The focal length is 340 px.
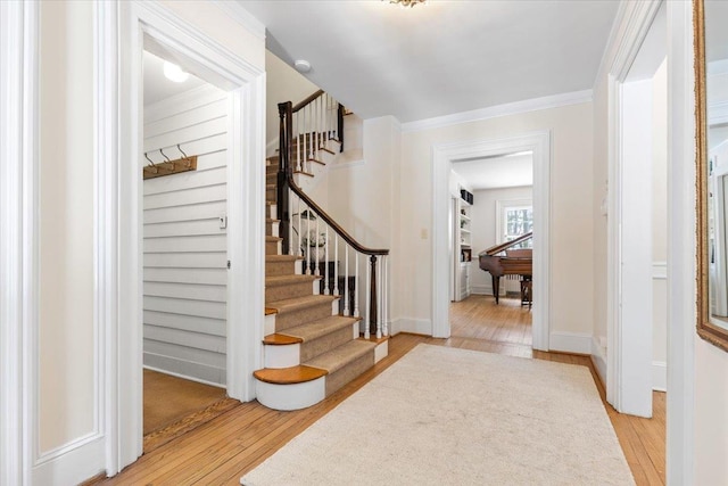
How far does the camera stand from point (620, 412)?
2.07 m

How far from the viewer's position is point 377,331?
127 inches

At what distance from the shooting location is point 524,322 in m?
4.64

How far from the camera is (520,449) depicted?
1.70 metres

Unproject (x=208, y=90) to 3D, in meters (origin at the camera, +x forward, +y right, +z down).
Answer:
(2.77, -1.27, -1.24)

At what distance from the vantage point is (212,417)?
2.03 m

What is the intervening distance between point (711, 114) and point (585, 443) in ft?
5.32

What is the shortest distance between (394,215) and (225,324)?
2227 millimetres

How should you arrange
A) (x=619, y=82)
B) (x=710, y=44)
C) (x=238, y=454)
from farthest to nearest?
1. (x=619, y=82)
2. (x=238, y=454)
3. (x=710, y=44)

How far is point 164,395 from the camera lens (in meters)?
2.42

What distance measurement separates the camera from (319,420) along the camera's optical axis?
197 centimetres

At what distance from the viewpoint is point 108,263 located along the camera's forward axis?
4.94 feet

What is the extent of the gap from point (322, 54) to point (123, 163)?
1728 mm

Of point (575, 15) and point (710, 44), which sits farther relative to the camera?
point (575, 15)

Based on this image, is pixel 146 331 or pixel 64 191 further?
pixel 146 331

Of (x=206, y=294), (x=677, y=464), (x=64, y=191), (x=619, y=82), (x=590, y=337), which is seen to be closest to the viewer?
(x=677, y=464)

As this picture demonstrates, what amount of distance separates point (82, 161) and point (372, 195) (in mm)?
2893

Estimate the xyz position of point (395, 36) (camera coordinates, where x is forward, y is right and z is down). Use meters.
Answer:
(2.42, 0.22, -1.47)

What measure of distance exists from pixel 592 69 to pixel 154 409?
417 cm

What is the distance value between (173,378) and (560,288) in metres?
3.57

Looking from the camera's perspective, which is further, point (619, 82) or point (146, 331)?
point (146, 331)

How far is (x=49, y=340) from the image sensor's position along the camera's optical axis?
53.7 inches

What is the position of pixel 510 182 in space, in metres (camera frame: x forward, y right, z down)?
(7.35, 3.17, -1.31)
